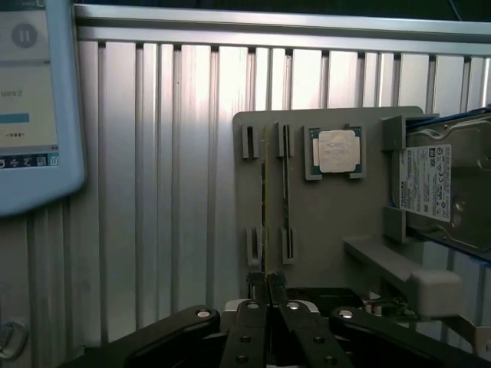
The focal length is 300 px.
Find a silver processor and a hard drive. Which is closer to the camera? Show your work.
Silver processor: at (336, 152), depth ≈ 31.1 cm
Hard drive: at (445, 184), depth ≈ 23.8 cm
Compare the depths: 23.8 < 31.1
Closer: hard drive
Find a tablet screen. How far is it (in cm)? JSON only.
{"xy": [31, 100], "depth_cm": 28.9}
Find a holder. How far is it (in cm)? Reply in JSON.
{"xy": [322, 230], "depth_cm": 33.0}
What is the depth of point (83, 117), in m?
0.304
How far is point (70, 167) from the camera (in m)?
0.291
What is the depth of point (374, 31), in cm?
32.5
